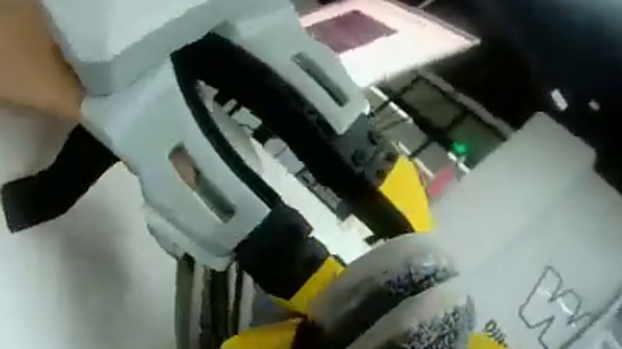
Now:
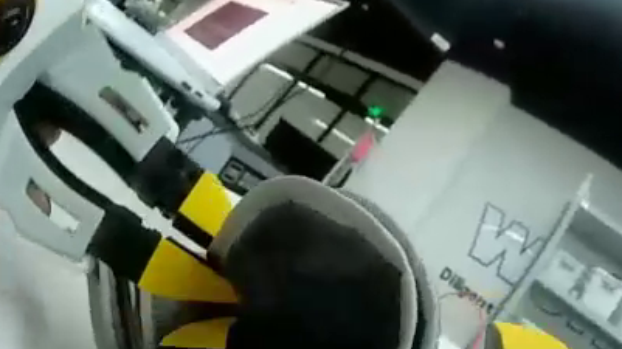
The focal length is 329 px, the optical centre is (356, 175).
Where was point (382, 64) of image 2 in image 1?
[478, 103]
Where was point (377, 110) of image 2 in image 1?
[462, 148]
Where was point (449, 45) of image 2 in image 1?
[566, 105]
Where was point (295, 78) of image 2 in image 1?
[389, 98]
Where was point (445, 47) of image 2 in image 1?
[563, 106]
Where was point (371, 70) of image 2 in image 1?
[464, 106]
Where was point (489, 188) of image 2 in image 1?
[554, 251]
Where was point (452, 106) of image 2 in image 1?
[537, 159]
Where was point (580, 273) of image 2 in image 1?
out of view
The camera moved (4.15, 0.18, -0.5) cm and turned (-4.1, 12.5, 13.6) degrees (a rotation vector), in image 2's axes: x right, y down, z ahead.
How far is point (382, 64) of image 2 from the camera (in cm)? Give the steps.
Match in image 1: (478, 103)
Lens distortion: too large to triangulate
Depth by eye ≈ 376.4 cm
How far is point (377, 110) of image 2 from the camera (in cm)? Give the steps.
Match in image 1: (462, 148)
Lens distortion: small
Without the rotation = (462, 148) rotated by (4.1, -12.5, -13.6) degrees = (377, 111)
Parallax in y = 111 - 110 = 1 px, too small to triangulate
Depth by eye ≈ 366.2 cm
